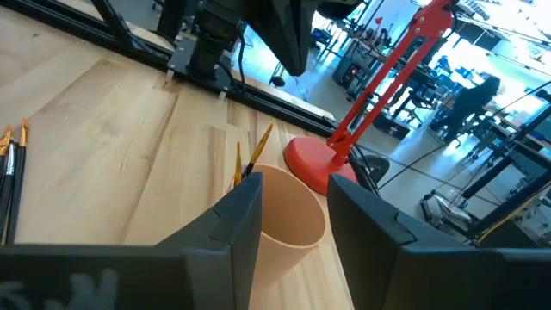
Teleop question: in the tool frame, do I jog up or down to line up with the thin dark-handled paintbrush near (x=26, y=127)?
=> down
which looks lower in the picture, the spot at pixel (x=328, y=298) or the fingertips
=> the spot at pixel (x=328, y=298)
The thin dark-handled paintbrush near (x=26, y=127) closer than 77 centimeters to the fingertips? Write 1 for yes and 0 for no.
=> 1
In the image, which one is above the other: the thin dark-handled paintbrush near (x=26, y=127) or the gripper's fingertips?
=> the thin dark-handled paintbrush near (x=26, y=127)
